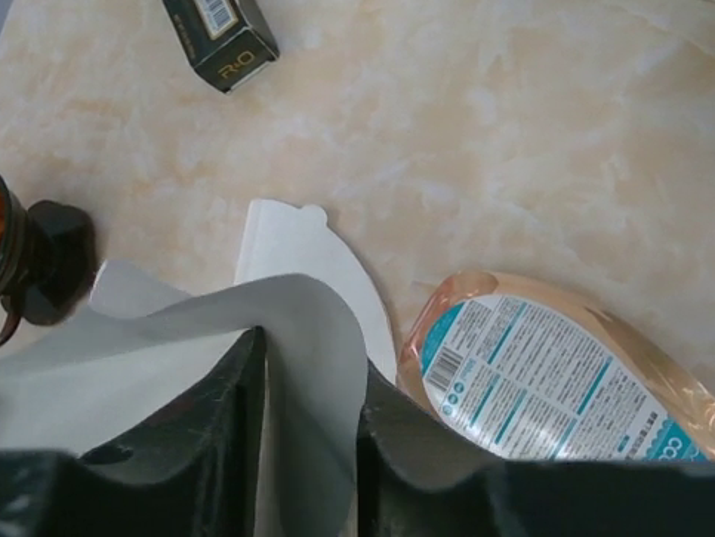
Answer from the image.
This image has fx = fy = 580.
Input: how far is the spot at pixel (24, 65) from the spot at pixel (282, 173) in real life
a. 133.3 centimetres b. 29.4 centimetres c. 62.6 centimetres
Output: b.
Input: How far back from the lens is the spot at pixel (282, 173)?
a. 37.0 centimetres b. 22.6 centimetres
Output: a.
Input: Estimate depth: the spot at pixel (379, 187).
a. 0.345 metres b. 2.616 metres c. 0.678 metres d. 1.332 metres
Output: a.
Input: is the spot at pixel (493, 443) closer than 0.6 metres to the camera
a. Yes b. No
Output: a.
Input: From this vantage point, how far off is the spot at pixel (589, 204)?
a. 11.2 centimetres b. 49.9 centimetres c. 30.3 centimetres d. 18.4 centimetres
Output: c.
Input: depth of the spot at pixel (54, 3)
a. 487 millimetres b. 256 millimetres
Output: a.
